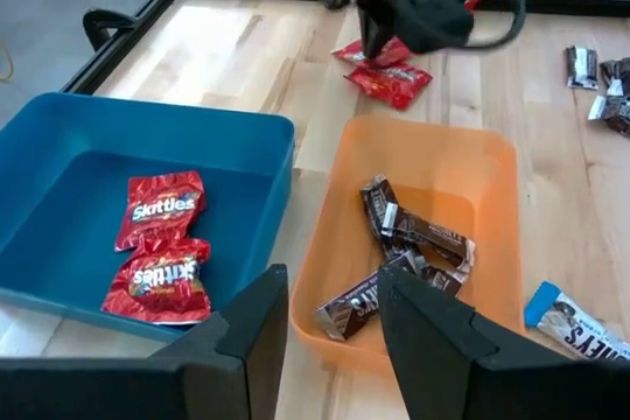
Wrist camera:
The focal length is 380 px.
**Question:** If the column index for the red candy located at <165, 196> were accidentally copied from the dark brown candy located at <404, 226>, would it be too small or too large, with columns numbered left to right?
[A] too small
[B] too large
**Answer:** [B] too large

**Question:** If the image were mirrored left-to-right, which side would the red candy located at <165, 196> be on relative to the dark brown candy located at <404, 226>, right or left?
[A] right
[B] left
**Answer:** [A] right

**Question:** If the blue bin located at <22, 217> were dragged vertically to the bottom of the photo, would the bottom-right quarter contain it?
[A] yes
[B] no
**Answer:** [B] no

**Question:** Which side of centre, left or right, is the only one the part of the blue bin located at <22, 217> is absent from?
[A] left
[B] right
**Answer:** [B] right

